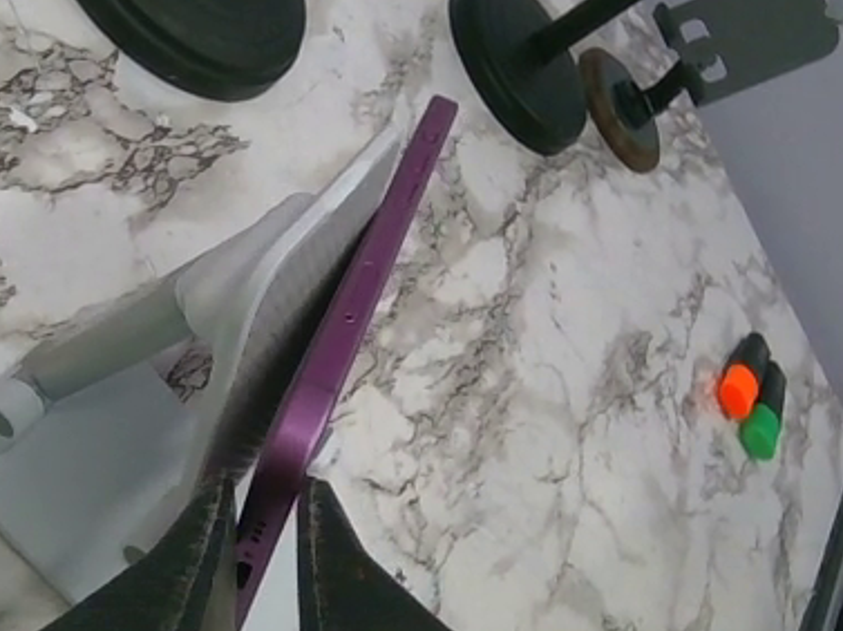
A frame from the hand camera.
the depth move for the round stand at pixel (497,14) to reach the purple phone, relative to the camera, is closer
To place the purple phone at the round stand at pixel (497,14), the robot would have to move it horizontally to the right in the image.
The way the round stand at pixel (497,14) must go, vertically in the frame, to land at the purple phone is down.
